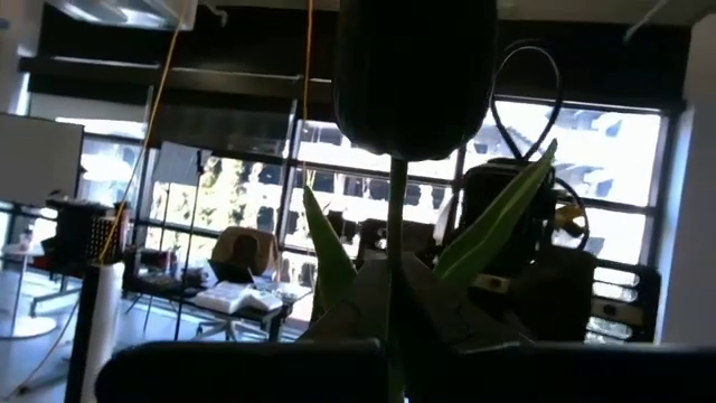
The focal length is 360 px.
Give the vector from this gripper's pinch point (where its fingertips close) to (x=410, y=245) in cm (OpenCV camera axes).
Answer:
(2.2, 0.8, 13.4)

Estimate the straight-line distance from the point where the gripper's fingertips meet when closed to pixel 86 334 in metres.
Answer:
2.234

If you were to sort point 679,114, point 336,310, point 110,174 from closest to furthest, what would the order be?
point 336,310 < point 679,114 < point 110,174

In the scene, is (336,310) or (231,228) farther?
(231,228)

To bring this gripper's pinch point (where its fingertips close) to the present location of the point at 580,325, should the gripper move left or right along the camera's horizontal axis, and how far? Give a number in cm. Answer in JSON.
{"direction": "right", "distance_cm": 10.7}

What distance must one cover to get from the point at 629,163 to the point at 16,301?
5.349 meters

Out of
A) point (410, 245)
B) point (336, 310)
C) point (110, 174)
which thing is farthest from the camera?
point (110, 174)

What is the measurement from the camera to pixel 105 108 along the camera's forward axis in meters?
3.609

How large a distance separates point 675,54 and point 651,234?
1472 mm

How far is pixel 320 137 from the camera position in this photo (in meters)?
3.421

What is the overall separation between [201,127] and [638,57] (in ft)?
12.900

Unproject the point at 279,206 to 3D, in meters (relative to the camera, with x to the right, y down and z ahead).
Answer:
(-0.793, 0.013, 3.494)

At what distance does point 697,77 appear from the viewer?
2766 mm

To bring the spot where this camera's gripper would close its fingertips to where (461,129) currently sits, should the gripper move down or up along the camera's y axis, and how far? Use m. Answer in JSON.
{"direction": "up", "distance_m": 0.036}

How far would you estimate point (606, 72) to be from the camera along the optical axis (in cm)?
298.5

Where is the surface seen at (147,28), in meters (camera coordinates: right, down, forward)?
(-2.119, -1.746, 3.543)

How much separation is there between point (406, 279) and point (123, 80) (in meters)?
4.416

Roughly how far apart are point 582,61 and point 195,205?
3739 mm

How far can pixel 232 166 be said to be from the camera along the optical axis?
11.646 ft

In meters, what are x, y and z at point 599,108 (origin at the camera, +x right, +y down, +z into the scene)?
(2.000, -0.818, 3.021)

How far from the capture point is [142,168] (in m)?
3.544

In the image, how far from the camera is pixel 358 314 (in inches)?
2.62

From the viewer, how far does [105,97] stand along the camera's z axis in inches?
142.14

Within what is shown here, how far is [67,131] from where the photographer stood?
3.262 m

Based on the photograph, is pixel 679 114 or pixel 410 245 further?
pixel 679 114

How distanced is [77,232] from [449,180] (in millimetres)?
2731
